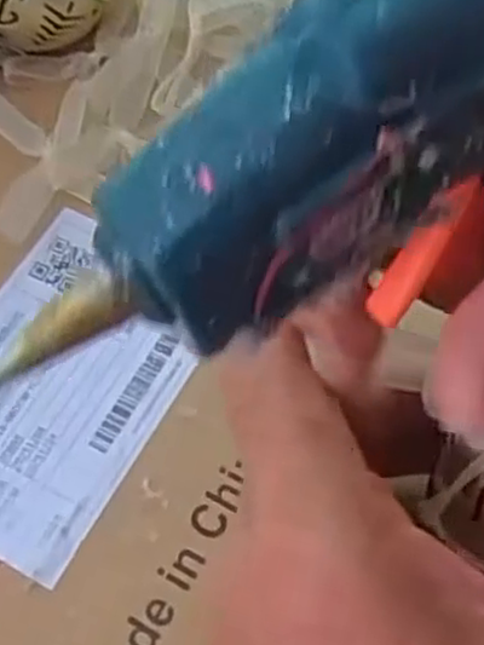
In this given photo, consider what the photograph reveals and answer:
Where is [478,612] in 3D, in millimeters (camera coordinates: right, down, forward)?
(42, 52, 154)

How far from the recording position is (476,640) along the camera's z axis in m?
0.15

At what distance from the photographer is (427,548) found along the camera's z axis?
15.5cm

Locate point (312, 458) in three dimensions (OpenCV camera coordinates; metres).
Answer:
(0.013, 0.025, 0.160)

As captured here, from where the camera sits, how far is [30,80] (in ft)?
1.01

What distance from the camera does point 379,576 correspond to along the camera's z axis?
0.477 ft

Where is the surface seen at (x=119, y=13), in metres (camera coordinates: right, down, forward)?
(-0.045, -0.113, 0.312)

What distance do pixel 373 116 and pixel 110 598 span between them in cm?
16.3

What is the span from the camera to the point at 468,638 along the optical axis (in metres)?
0.15

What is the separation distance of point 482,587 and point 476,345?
44mm

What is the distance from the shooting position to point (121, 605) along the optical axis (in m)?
0.23

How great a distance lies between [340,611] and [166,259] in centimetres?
7.0

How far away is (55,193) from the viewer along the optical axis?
282mm

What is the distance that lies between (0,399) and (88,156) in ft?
0.29

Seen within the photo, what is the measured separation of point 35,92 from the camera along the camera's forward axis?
309 millimetres

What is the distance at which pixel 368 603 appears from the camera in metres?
0.14
